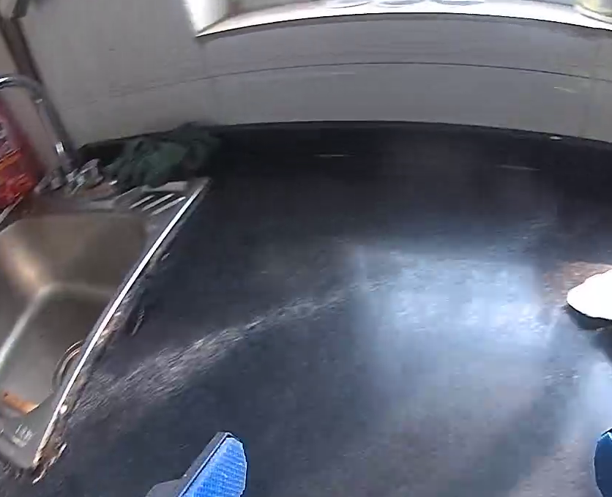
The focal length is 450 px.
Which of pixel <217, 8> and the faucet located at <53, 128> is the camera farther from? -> The faucet located at <53, 128>.
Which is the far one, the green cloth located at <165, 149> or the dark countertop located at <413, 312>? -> The green cloth.
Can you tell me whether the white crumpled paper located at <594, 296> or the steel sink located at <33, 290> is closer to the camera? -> The white crumpled paper.
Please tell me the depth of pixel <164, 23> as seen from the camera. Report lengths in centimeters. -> 50.9 cm.
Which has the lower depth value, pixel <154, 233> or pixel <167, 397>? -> Pixel <167, 397>.
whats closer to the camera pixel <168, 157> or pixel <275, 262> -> Pixel <275, 262>.
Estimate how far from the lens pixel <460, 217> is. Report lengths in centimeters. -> 41.9 cm.
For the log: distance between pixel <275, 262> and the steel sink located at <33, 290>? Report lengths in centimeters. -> 58.3 cm.
